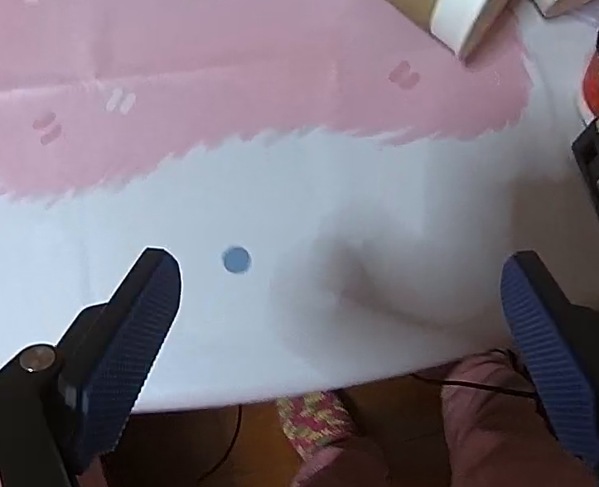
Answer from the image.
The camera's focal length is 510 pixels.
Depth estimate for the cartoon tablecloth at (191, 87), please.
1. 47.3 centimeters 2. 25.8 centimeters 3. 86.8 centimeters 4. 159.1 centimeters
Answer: 2
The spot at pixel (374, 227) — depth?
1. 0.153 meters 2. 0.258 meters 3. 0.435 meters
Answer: 2
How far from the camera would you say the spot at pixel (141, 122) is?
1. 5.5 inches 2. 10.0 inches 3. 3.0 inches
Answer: 2
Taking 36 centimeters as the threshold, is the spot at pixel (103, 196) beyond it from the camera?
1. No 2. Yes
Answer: 1
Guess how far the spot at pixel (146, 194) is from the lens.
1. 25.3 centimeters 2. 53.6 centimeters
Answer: 1
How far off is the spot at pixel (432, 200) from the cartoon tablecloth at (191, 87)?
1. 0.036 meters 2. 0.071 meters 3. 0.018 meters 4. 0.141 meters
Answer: 4
